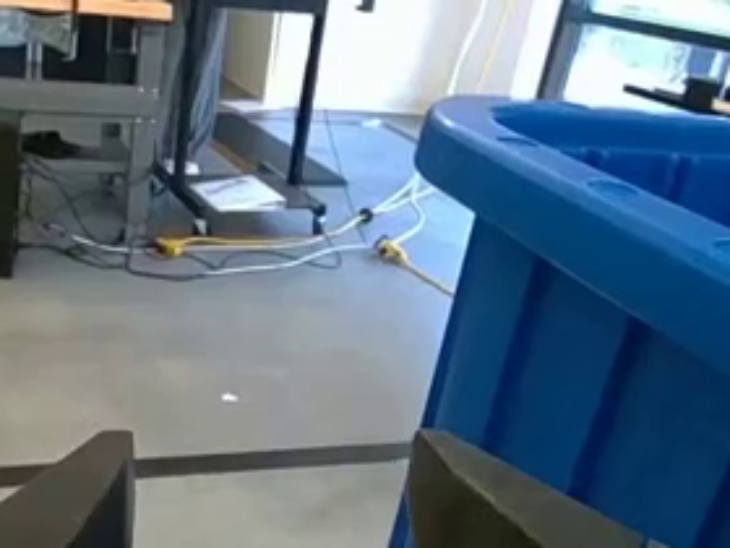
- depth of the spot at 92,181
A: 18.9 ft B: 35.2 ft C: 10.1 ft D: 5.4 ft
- C
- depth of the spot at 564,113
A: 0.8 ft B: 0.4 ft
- A
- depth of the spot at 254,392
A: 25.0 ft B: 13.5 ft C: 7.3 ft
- C
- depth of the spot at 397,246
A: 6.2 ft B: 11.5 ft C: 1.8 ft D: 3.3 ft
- B
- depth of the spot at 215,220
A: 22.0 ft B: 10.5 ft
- B
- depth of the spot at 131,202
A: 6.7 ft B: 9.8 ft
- B
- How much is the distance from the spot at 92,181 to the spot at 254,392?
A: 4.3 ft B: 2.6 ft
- A
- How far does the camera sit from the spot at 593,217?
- 0.5 ft
